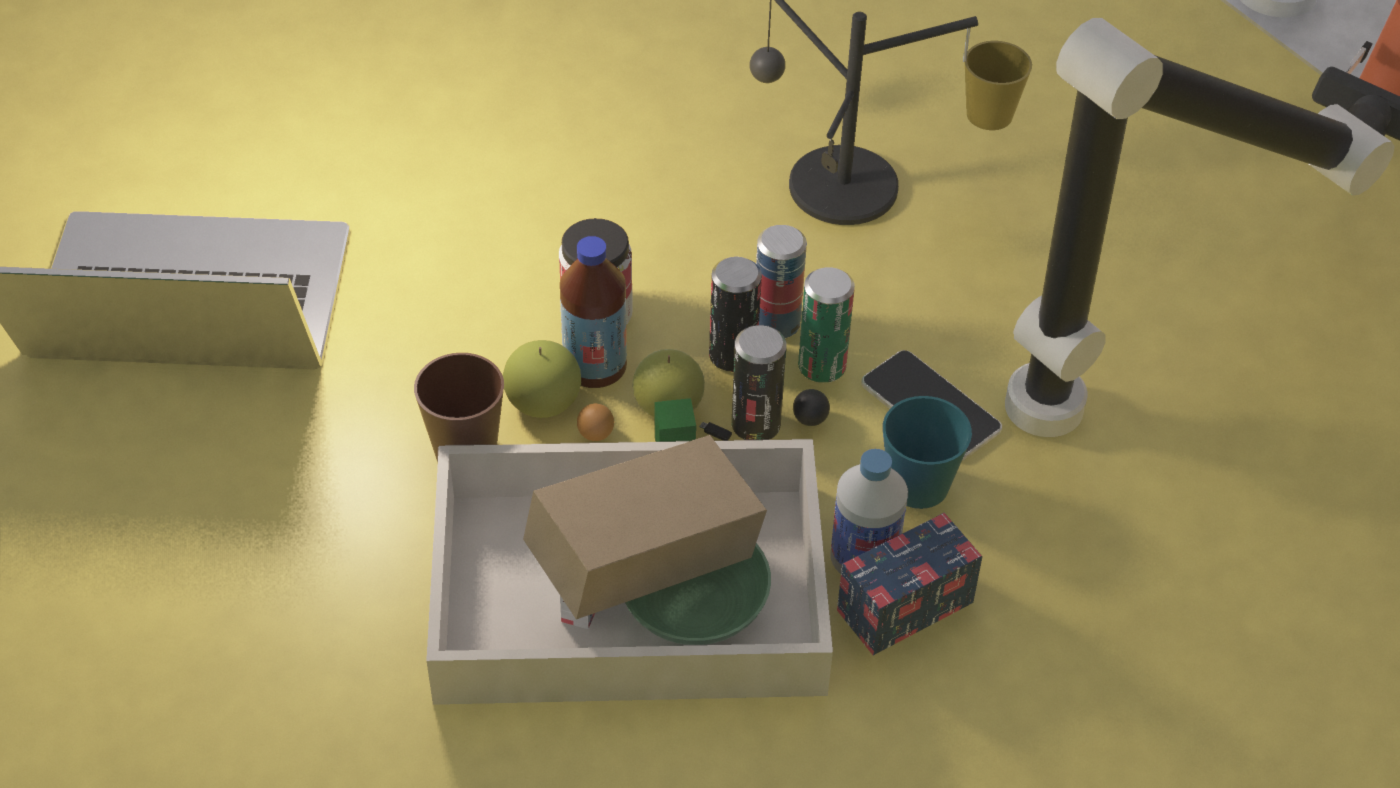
Straight-line distance, the block at column 674, row 421 to the spot at column 724, row 628: 0.8ft.
Straight-line distance, the ball at column 595, row 422 to the can at column 758, row 383: 0.6ft.
Straight-line distance, the spot at column 732, row 518 to the spot at column 737, row 619: 0.4ft.
Straight-line distance, the spot at column 1120, row 310 to the spot at column 1076, row 358: 0.8ft.
Straight-line distance, the spot at column 778, row 653 to the spot at column 918, row 187: 2.4ft.
